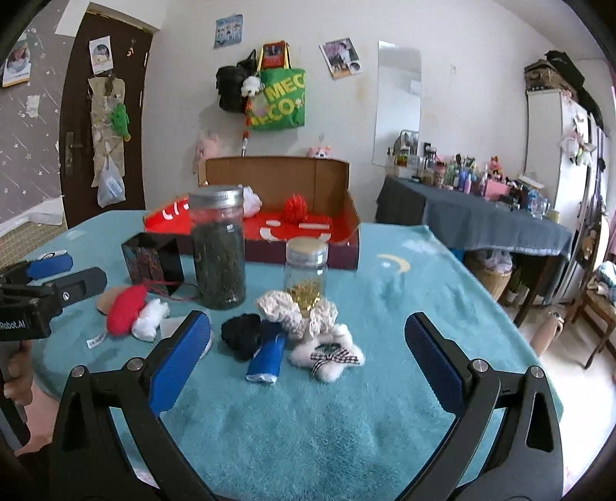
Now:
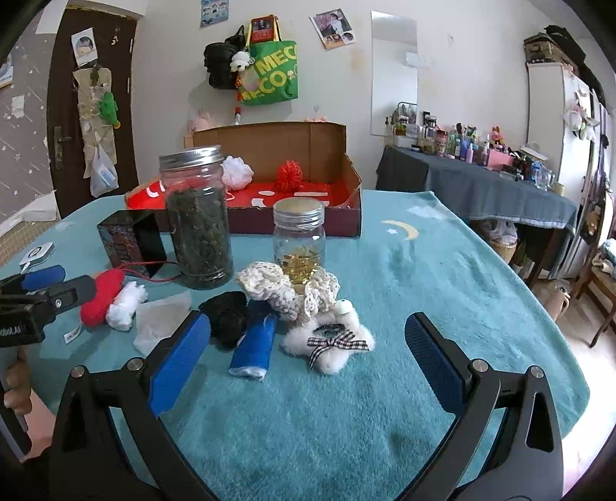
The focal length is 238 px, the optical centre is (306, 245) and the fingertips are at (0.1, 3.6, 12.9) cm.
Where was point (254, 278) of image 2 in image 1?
[271, 304]
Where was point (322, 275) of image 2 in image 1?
[324, 304]
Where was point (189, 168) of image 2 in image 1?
[216, 208]
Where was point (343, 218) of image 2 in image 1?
[343, 254]
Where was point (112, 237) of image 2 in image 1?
[136, 256]
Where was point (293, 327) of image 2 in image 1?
[299, 344]
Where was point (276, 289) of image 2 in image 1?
[288, 313]
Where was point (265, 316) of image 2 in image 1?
[276, 335]
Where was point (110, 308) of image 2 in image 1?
[137, 321]
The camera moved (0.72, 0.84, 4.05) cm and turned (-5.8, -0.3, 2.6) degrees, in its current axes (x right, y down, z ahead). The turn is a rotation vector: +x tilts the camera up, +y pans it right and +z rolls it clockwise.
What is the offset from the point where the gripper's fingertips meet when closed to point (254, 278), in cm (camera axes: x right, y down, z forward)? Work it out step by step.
Same point in image 1: (271, 304)
Lens distortion: small
Without the rotation = (271, 304) rotated by (5.8, 0.3, -2.6) degrees = (275, 280)
Shift in x = 275 - 254 = 21 px
Pixels from centre = 275 - 306 = -31 px
Depth = (focal length * move right - pixels from centre * move ahead) / shift = (238 * 0.72 - (-31) * 4.05) / 21 = (171.36 - (-125.55)) / 21 = 296.91 / 21 = 14.1 cm
Right of the camera = (x - centre x) * depth / focal length = (254 - 306) * 14.1 / 238 = -3.1 cm
Down from the camera = (y - centre y) * depth / focal length = (278 - 245) * 14.1 / 238 = 2.0 cm
From the fingertips = (right, down, depth) - fingertips = (-3.1, 2.0, 14.1) - (0.1, 3.6, 12.9) = (-3.2, -1.6, 1.2) cm
Between the fingers? no
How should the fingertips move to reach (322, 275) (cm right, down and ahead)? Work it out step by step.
Same point in image 1: (324, 304)
Lens distortion: small
Without the rotation = (324, 304) rotated by (5.8, 0.3, -2.6) degrees = (327, 278)
Shift in x = 327 - 322 = 5 px, too small to triangulate
Depth by eye: about 17.7 cm
Right of the camera = (x - centre x) * depth / focal length = (322 - 306) * 17.7 / 238 = 1.2 cm
Down from the camera = (y - centre y) * depth / focal length = (275 - 245) * 17.7 / 238 = 2.2 cm
From the fingertips = (right, down, depth) - fingertips = (1.2, 2.2, 17.7) - (0.1, 3.6, 12.9) = (1.1, -1.4, 4.8) cm
Between the fingers? no
